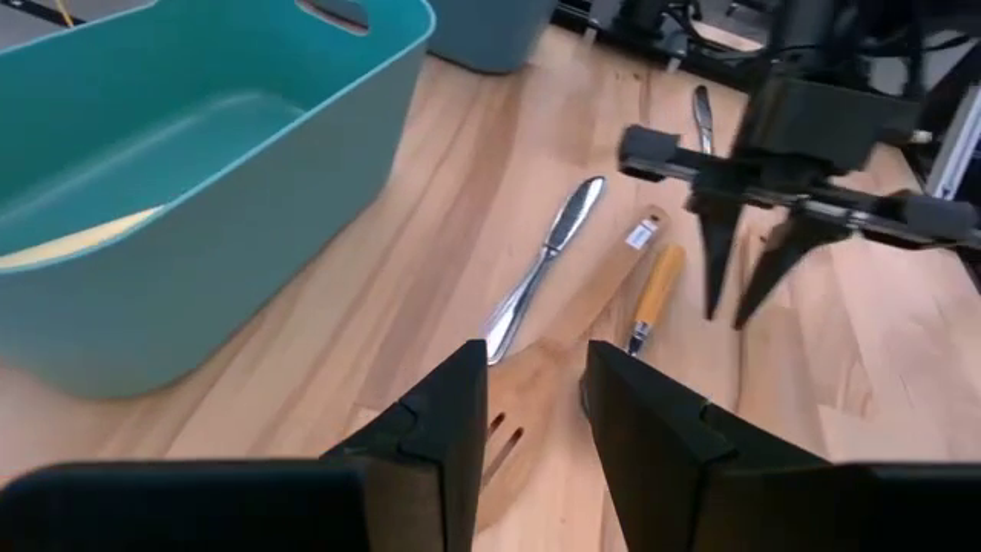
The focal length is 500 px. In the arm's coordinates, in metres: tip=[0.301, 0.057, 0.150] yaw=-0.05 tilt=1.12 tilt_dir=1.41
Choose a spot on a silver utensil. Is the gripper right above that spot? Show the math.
Silver utensil: pixel (509, 313)
Going straight down, the gripper lands: below the picture
Offset right in the picture: about 0.030 m
Offset up in the picture: about 0.136 m
Picture right, in the arm's axes = (cos(yaw), sin(yaw)) = (cos(-0.05), sin(-0.05)) = (0.999, -0.050)
Picture up, in the arm's axes = (-sin(yaw), cos(yaw)) = (0.050, 0.999)
Move = offset right * picture right + offset up * picture up = 0.030 * (0.999, -0.050) + 0.136 * (0.050, 0.999) = (0.037, 0.134) m
Target = tip + move = (0.301, 0.057) + (0.037, 0.134) = (0.338, 0.191) m
Length of the move = sqrt(0.037^2 + 0.134^2) = 0.139 m
Lined up (within 0.02 m)? 0.139 >= 0.02, so no
